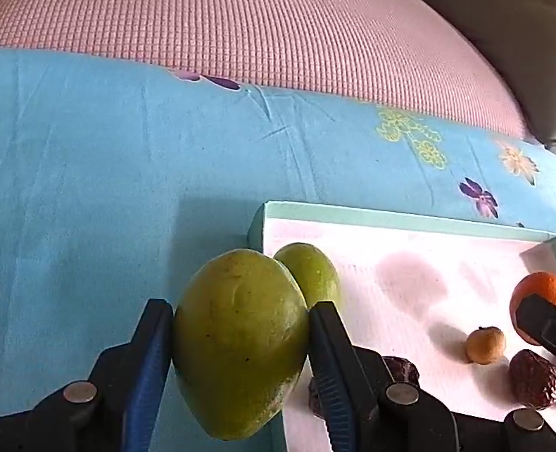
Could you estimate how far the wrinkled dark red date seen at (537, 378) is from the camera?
The wrinkled dark red date seen at (537, 378) sits about 9.1 inches away.
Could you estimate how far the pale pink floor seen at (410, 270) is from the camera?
The pale pink floor seen at (410, 270) sits about 10.9 inches away.
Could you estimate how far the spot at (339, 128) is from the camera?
The spot at (339, 128) sits about 13.5 inches away.
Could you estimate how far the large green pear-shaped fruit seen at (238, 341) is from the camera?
The large green pear-shaped fruit seen at (238, 341) sits about 4.0 inches away.
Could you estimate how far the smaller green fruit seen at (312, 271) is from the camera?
The smaller green fruit seen at (312, 271) sits about 8.0 inches away.
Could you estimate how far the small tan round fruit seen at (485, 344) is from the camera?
The small tan round fruit seen at (485, 344) sits about 9.3 inches away.
